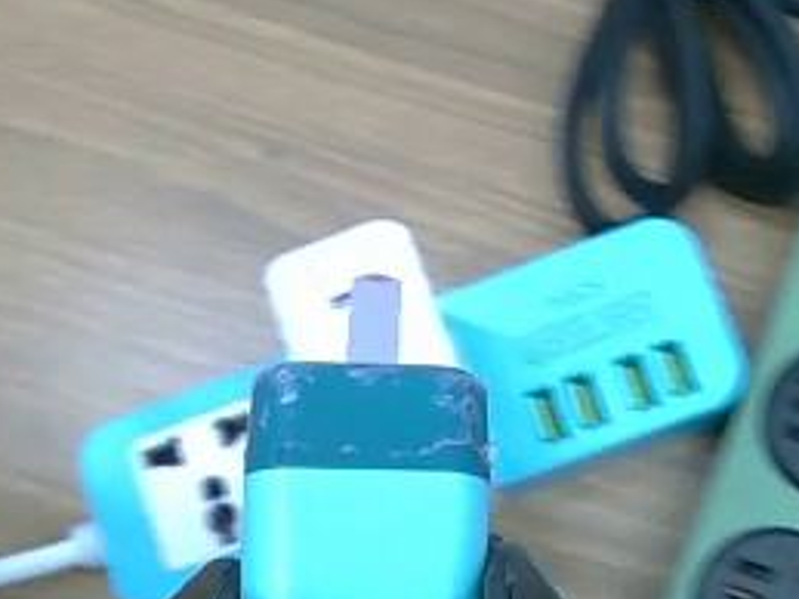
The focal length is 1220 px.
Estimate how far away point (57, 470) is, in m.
0.331
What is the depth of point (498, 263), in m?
0.321
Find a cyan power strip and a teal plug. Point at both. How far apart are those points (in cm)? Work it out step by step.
Cyan power strip: pixel (600, 344), depth ~ 28.3 cm
Teal plug: pixel (365, 452), depth ~ 13.0 cm
Gap in the image plane ~ 5.3 cm
Depth gap = 28.3 - 13.0 = 15.3 cm
Total distance = sqrt(gap in the image plane**2 + depth gap**2) = sqrt(5.3**2 + 15.3**2) = 16.2 cm
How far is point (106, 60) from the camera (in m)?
0.351
